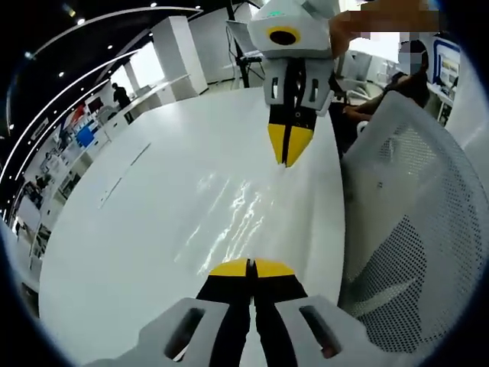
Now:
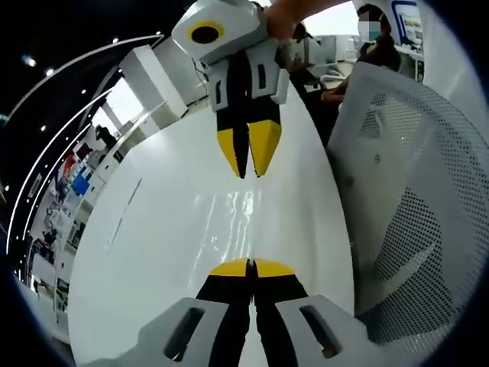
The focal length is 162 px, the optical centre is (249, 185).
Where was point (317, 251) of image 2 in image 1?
[312, 254]
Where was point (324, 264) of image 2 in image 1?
[316, 269]
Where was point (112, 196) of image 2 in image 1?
[116, 155]
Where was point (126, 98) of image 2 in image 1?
[150, 62]
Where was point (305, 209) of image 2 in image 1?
[309, 212]
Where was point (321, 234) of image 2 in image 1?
[319, 240]
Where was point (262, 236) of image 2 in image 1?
[263, 228]
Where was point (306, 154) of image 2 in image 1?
[320, 161]
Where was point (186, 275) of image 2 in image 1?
[178, 250]
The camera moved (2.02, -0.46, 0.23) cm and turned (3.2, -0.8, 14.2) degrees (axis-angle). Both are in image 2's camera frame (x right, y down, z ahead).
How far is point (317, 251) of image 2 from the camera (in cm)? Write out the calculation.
Match in image 1: (312, 254)
Lens distortion: too large to triangulate
Depth by eye ≈ 17.2 cm
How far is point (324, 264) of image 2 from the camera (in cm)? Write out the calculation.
Match in image 1: (316, 269)
Lens distortion: too large to triangulate
Depth by eye ≈ 15.8 cm
